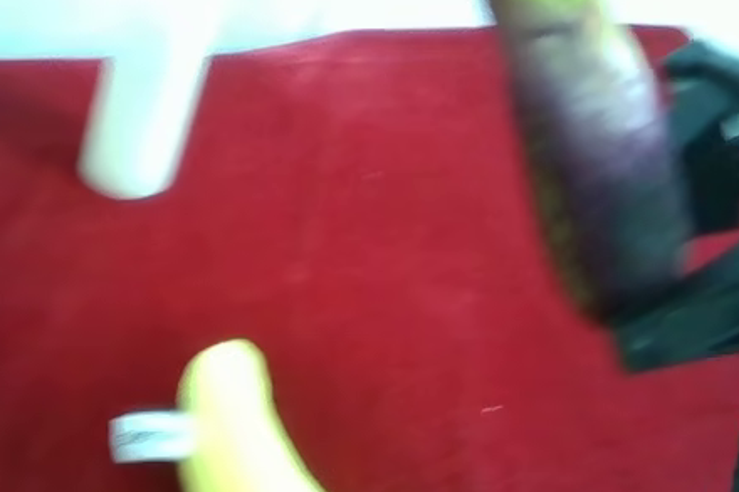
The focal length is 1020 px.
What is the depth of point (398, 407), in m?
0.55
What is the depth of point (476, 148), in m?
0.74
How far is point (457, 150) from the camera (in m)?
0.73
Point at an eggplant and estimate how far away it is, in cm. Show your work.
Pixel: (585, 94)
Edges: (523, 149), (665, 114)
Apparent size = sqrt((665 - 523)^2 + (149 - 114)^2) = 146 px
Real size: about 4.2 cm
Depth = focal length * real size / apparent size = 1020 * 4.2 / 146 = 29.3 cm
